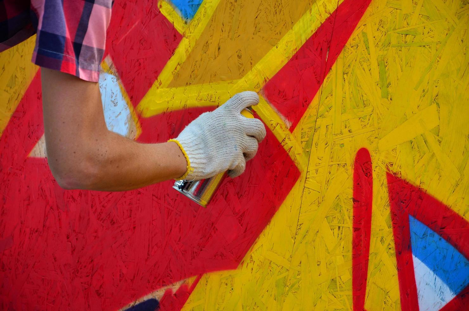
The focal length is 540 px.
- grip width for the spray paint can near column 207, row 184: 7.3 cm
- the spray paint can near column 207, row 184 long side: 18.4 cm
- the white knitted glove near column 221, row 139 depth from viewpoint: 90.2 cm
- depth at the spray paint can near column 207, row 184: 95.7 cm
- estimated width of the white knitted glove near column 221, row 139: 11.5 cm
